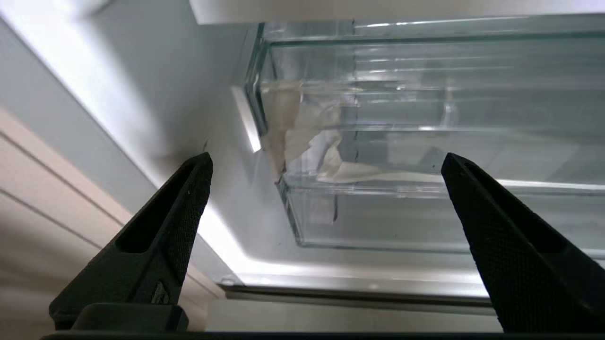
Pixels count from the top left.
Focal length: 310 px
At what distance from the camera does the spot at <339, 289> appear?
Answer:
24.0 cm.
If I'm looking through this camera, how far away is the spot at <297, 326>?
Answer:
24.1 cm.
How far away does the spot at <217, 307> sit from the point where this was shot?
Answer:
24.5 cm.
Distance of the spot at <267, 282> from the lens?
Answer:
24.0 cm.
Could you check if the spot at <256, 266> is closer to the camera than 39 cm?
Answer:
Yes.
The spot at <217, 307> is how far from the spot at <267, 282>?
Answer:
4.7 cm.
